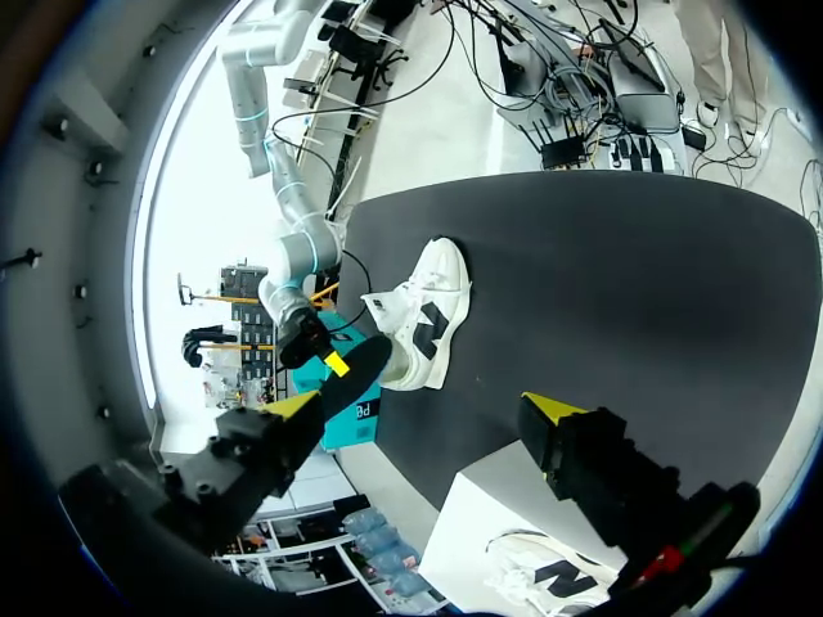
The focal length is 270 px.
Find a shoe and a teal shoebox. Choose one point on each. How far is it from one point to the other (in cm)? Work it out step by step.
Shoe: at (421, 314), depth ≈ 44.6 cm
Teal shoebox: at (352, 427), depth ≈ 65.0 cm
Gap across the image ≈ 36.6 cm
Depth gap = 65.0 - 44.6 = 20.4 cm
Straight-line distance = √(gap across the image² + depth gap²) = √(36.6² + 20.4²) = 41.9 cm
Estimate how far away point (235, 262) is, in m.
2.634
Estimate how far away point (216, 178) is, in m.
2.249
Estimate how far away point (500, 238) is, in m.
0.414
